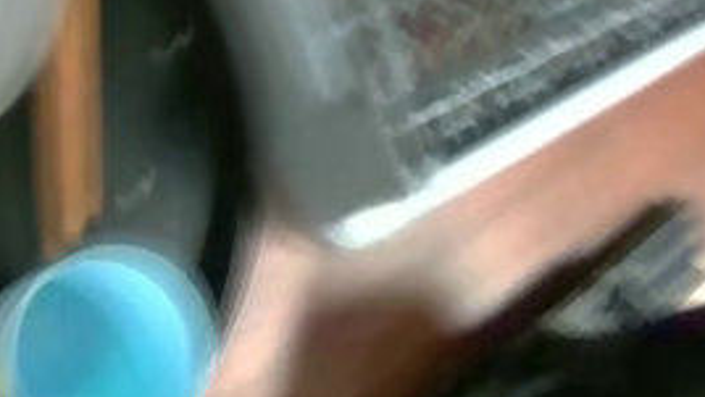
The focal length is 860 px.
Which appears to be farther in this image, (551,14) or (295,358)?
(551,14)

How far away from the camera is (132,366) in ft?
1.086

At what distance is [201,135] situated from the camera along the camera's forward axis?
41.3 cm

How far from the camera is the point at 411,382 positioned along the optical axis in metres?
0.487

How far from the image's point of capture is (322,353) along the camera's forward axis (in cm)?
45.2

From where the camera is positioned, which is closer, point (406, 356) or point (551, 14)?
point (406, 356)

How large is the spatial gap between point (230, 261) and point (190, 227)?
1.05 inches

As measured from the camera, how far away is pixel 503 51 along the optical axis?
52.5cm

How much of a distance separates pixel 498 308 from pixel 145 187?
24.1 cm

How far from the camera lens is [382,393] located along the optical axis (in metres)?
0.475

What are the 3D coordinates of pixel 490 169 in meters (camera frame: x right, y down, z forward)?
(0.078, -0.017, 0.497)

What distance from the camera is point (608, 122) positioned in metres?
0.606

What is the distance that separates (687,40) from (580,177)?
0.462 feet

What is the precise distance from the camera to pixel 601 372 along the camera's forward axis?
0.470m

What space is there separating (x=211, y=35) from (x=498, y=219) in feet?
0.717

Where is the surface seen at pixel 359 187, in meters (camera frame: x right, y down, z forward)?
(0.002, -0.005, 0.401)

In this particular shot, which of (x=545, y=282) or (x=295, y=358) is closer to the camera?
(x=295, y=358)

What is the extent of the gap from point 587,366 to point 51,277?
0.293 m

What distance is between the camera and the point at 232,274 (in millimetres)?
418

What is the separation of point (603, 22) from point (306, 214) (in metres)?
0.267

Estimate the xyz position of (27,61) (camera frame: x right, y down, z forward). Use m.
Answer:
(-0.139, -0.058, 0.355)
